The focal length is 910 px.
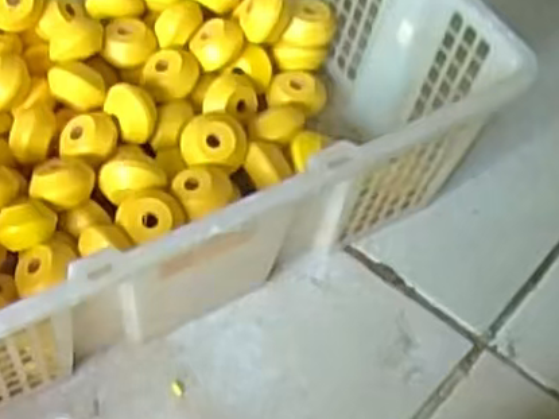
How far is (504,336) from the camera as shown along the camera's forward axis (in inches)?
27.23

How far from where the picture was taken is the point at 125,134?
689 mm

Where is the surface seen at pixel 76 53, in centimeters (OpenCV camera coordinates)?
(-16.5, -12.7, 71.9)

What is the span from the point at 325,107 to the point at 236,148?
0.136m

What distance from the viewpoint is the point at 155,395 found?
2.095ft

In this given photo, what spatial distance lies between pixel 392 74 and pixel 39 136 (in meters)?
0.274

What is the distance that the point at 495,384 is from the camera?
0.667 m

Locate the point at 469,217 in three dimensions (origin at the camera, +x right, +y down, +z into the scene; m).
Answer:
(0.146, 0.006, 0.750)

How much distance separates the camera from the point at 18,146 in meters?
0.678

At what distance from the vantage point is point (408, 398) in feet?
2.165

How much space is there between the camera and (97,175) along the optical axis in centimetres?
65.8

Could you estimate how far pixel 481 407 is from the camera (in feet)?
2.151

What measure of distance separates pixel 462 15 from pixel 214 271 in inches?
9.58

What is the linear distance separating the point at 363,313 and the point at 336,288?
26 mm

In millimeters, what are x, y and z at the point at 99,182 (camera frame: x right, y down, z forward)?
(-134, -20, 658)

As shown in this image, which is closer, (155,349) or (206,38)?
(155,349)

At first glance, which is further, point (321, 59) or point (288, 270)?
point (321, 59)

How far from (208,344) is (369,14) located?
0.288m

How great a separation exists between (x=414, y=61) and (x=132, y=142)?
21.8cm

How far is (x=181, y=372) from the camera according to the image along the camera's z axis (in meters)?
0.647

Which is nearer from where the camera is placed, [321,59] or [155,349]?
[155,349]
